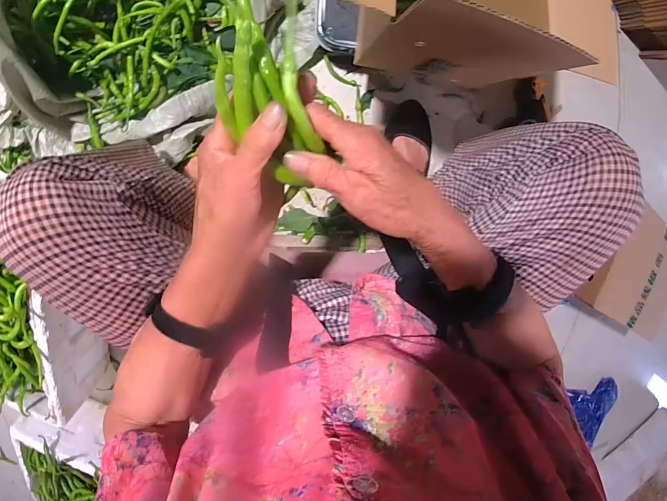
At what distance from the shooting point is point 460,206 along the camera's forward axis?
0.458 m

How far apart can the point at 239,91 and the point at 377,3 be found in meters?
0.169

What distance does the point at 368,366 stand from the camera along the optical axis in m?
0.290

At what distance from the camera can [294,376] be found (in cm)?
29.2

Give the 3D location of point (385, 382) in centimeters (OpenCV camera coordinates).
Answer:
(4.3, 10.1, 27.8)

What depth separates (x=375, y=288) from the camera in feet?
1.413

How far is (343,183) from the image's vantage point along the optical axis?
0.253 meters

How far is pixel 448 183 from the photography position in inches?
19.08

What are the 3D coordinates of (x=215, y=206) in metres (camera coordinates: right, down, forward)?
(-0.081, -0.030, 0.246)

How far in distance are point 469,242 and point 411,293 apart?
3.46 inches

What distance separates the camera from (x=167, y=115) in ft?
1.776

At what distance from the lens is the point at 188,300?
27.3 centimetres

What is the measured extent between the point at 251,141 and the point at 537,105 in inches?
25.35

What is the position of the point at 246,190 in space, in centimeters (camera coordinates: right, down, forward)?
(-5.8, -4.0, 24.6)

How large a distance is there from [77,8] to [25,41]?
0.393 ft

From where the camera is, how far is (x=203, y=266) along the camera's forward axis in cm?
26.4
